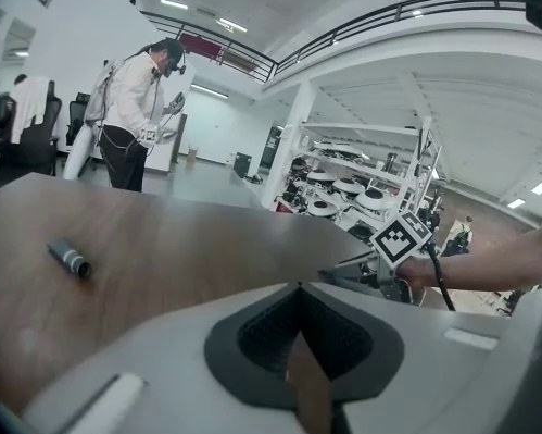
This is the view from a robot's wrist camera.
Which is the closer of the two, the spot at pixel (181, 172) or the spot at pixel (416, 152)? the spot at pixel (416, 152)
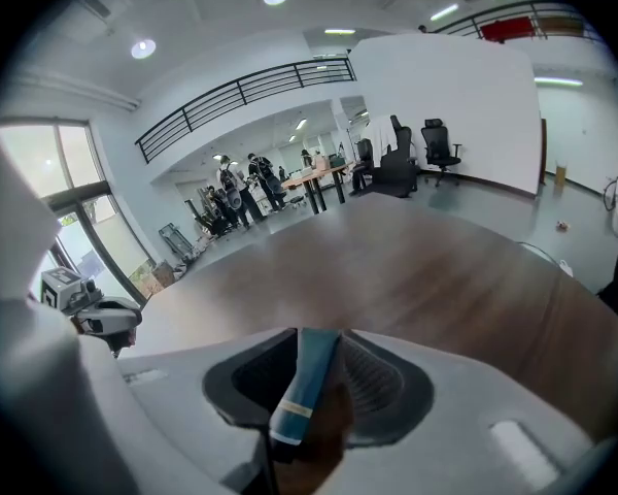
Which is the closer of the two, the spot at pixel (342, 260) or the spot at pixel (384, 125)? the spot at pixel (342, 260)
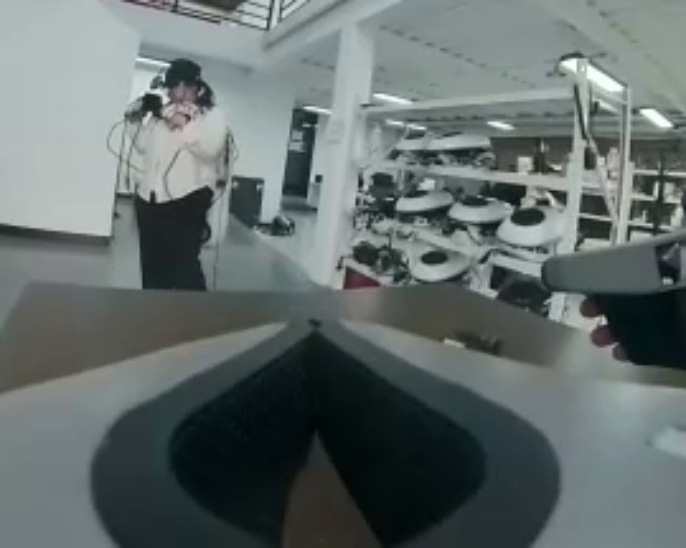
Which is the closer of the two, the spot at pixel (384, 282) or the spot at pixel (85, 346)? the spot at pixel (85, 346)
